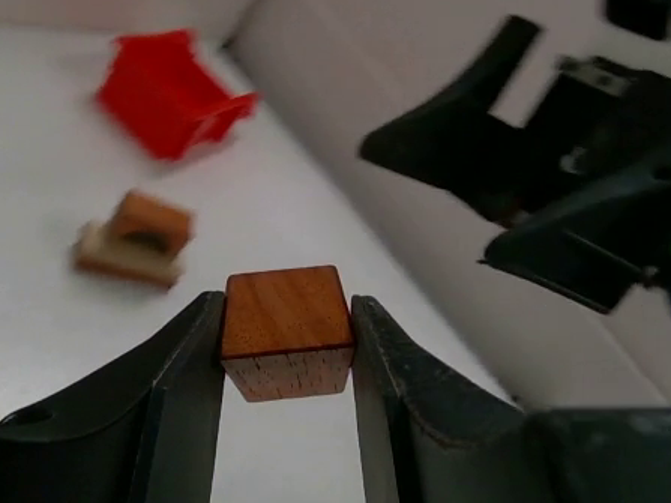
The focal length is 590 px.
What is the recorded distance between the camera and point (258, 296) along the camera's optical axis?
14.1 centimetres

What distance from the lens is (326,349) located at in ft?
0.410

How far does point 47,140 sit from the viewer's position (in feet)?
1.880

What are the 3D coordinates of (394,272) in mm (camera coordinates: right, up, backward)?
(83, -30, -848)

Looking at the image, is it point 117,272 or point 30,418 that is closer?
point 30,418

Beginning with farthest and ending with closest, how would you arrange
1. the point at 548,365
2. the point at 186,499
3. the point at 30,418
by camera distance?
1. the point at 548,365
2. the point at 186,499
3. the point at 30,418

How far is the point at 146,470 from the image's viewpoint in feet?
0.246

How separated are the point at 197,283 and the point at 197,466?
19.17 inches

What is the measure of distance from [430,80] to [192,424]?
77.2 cm

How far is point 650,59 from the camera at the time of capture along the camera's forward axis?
0.299m

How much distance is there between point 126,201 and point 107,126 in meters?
0.222

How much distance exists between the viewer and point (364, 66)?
33.54 inches

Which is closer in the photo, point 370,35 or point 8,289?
point 8,289

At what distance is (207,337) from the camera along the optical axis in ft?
0.387

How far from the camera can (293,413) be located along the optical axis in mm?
550

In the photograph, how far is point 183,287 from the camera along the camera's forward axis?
56.3 centimetres

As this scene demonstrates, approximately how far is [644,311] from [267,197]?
1.642ft

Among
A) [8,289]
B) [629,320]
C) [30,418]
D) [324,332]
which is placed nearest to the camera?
[30,418]

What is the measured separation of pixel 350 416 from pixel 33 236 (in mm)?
343

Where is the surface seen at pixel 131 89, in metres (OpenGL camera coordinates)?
(-0.213, 0.169, -0.601)

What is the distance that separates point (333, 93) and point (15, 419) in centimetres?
85.3

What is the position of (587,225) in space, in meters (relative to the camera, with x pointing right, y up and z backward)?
(0.105, 0.011, -0.249)
